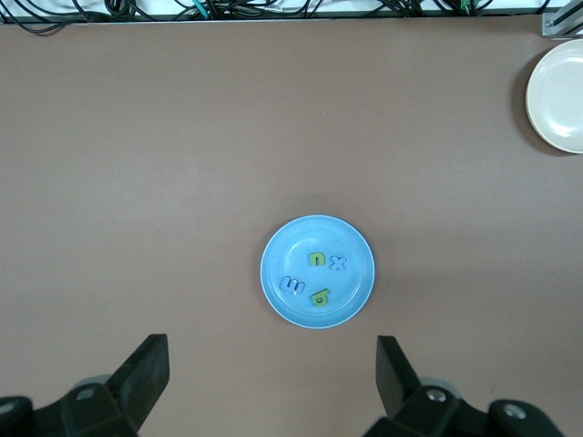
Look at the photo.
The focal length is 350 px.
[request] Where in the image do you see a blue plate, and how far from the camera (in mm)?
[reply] [301, 240], 634mm
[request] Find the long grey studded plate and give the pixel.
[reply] I don't see any long grey studded plate in this image.
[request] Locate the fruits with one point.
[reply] I can't find the fruits in this picture.
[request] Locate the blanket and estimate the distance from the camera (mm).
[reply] I don't see the blanket anywhere in the frame.
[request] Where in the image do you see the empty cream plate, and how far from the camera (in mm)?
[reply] [547, 119], 631mm
